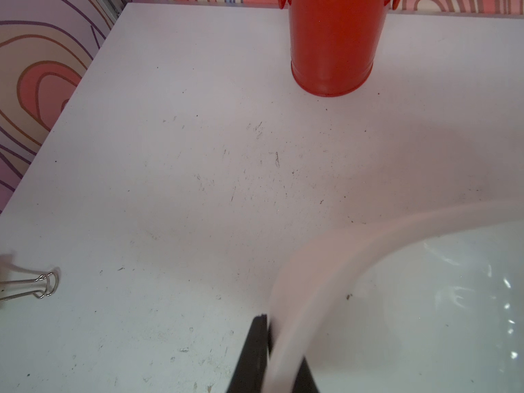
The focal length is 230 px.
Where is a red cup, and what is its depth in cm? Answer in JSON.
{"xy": [335, 27], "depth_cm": 18.9}
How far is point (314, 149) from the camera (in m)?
0.235
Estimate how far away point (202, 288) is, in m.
0.209
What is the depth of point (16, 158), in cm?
32.4
